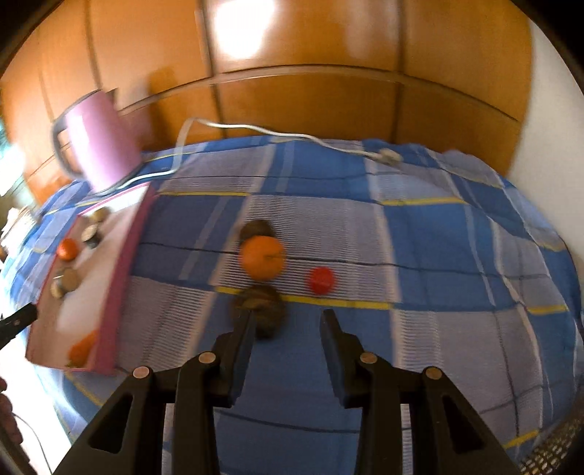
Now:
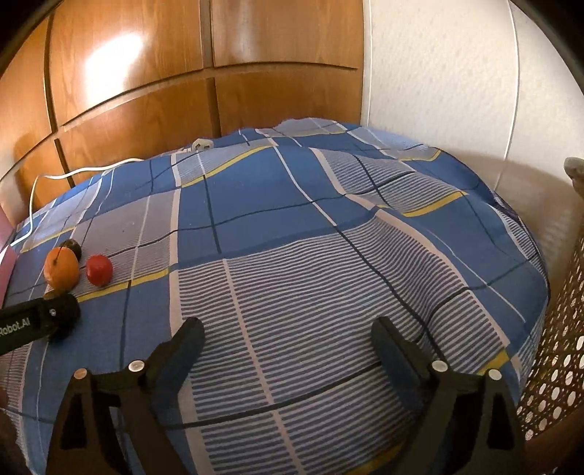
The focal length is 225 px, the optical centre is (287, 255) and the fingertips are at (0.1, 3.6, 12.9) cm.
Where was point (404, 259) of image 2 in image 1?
[520, 350]
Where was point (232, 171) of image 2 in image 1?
[428, 210]
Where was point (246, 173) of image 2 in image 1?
[440, 220]
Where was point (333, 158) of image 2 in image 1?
[503, 239]
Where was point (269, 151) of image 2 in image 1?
[461, 208]
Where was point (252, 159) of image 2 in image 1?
[447, 208]
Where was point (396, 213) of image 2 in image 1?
[526, 308]
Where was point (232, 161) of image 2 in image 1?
[429, 200]
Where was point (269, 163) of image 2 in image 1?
[459, 219]
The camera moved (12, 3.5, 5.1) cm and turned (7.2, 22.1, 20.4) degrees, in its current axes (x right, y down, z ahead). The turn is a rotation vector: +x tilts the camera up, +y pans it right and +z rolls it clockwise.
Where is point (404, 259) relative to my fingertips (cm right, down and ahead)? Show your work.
In image 1: (520, 350)
Lens distortion: significant, but it mostly cancels in the depth
With the camera's turn undone = (520, 350) rotated by (-7.2, -22.1, -20.4) degrees = (409, 299)
Disparity in y = 299 - 259 = 40 px
Pixels from centre = 299 - 255 = 44 px
Depth = (focal length * move down - pixels from centre * move ahead) / disparity = (225 * 3.5 - 44 * 5.1) / 40 = (787.5 - 224.4) / 40 = 563.1 / 40 = 14.1 cm
Right of the camera ~ 8.2 cm
Down from the camera ~ 0.3 cm
From the fingertips = (right, down, depth) - fingertips = (8.2, 0.3, 14.1) - (0.1, 3.6, 12.9) = (8.1, -3.3, 1.2) cm
Would closing now pinch that exact spot? no
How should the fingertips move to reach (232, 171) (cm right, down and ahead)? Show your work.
In image 1: (428, 210)
Lens distortion: too large to triangulate
Estimated depth ~ 25.3 cm
Right of the camera ~ -6.6 cm
Down from the camera ~ -10.1 cm
From the fingertips = (right, down, depth) - fingertips = (-6.6, -10.1, 25.3) - (0.1, 3.6, 12.9) = (-6.7, -13.7, 12.4) cm
Would closing now pinch that exact spot? no
